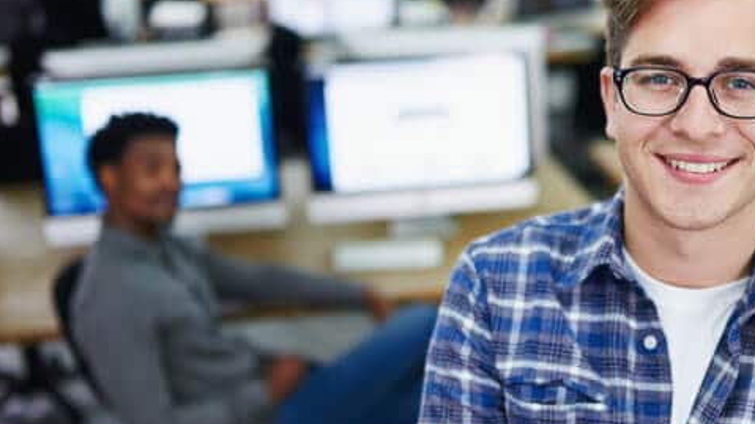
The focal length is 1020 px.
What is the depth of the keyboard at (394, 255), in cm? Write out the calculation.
Edges: (331, 257), (445, 252)
Real size ≈ 28.7 cm
Size in pixels = √((445 - 331)² + (257 - 252)²) = 114 px
Depth = focal length × real size / size in pixels = 1020 × 28.7 / 114 = 256.8 cm
